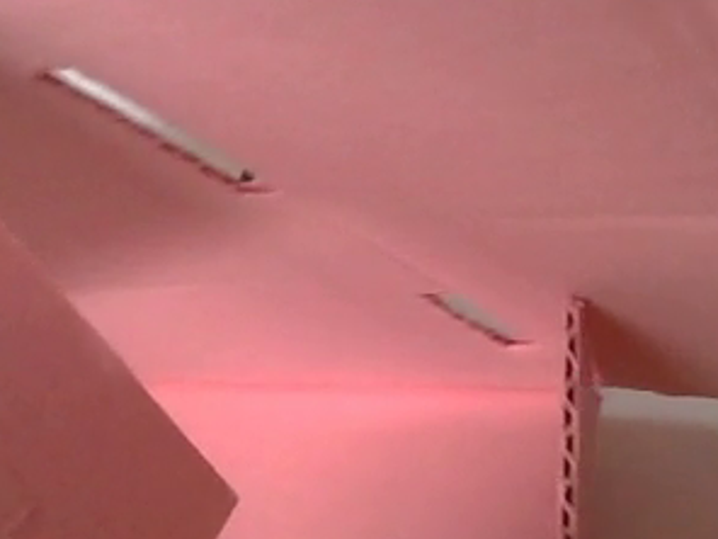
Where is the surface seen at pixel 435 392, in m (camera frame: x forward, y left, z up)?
(0.143, -0.012, -0.019)

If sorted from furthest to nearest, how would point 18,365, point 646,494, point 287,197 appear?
point 646,494 → point 287,197 → point 18,365

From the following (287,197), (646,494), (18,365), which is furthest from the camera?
(646,494)

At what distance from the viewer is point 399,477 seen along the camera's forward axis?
0.141 meters

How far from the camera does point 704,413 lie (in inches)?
4.76

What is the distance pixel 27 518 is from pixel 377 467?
0.275 ft

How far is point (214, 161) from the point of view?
9.2 centimetres

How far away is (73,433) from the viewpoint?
69mm

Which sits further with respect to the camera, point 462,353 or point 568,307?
point 462,353

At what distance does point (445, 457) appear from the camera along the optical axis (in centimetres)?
13.8

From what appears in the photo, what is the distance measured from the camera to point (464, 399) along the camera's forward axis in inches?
5.53

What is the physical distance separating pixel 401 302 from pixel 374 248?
1.4 centimetres

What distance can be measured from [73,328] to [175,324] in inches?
2.66

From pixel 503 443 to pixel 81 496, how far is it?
3.03 inches

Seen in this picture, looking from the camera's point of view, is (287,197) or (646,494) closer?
(287,197)

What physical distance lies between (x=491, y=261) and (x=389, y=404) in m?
0.054

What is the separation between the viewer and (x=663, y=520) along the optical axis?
118mm

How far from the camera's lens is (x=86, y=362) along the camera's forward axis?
71mm

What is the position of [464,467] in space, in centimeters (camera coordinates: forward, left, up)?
(13.5, -1.5, -2.8)

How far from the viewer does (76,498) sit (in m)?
0.068

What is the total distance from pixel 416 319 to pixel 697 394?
0.124 ft

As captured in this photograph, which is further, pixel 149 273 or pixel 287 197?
pixel 149 273

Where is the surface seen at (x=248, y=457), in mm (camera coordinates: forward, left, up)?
(159, 18, -32)
